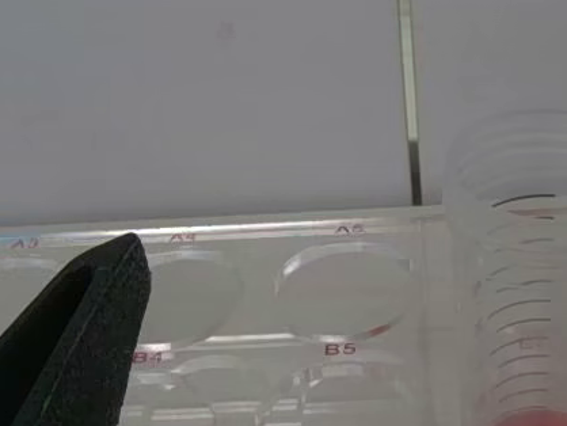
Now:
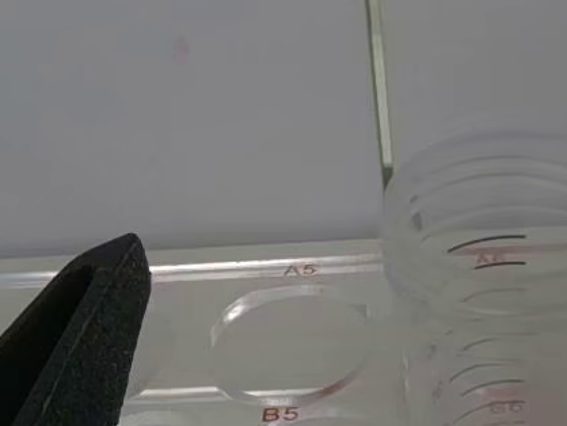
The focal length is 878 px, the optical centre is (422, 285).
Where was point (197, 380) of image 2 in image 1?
[261, 325]
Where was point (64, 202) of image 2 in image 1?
[134, 170]
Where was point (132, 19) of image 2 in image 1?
[199, 5]
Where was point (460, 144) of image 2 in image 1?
[491, 116]
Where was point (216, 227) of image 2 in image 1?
[269, 192]
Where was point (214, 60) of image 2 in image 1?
[271, 41]
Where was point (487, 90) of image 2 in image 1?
[516, 67]
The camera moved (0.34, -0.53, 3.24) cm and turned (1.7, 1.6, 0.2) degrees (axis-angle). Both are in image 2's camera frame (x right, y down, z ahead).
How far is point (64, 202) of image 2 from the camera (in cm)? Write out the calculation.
Match in image 1: (134, 170)
Lens distortion: small
With the camera's turn undone = (134, 170) rotated by (-1.7, -1.6, -0.2) degrees = (107, 196)
Disparity in x = 107 - 64 = 43 px
Pixels from centre = 107 - 422 = -315 px
Depth = (focal length * move right - pixels from centre * move ahead) / disparity = (878 * 0.34 - (-315) * 3.24) / 43 = (298.52 - (-1020.6)) / 43 = 1319.12 / 43 = 30.7 cm
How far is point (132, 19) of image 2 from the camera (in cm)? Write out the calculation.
Match in image 1: (199, 5)
Lens distortion: small
With the camera's turn undone = (199, 5) rotated by (-1.7, -1.6, -0.2) degrees = (174, 32)
Disparity in x = 174 - 132 = 42 px
Pixels from centre = 174 - 422 = -248 px
Depth = (focal length * move right - pixels from centre * move ahead) / disparity = (878 * 0.34 - (-248) * 3.24) / 42 = (298.52 - (-803.52)) / 42 = 1102.04 / 42 = 26.2 cm
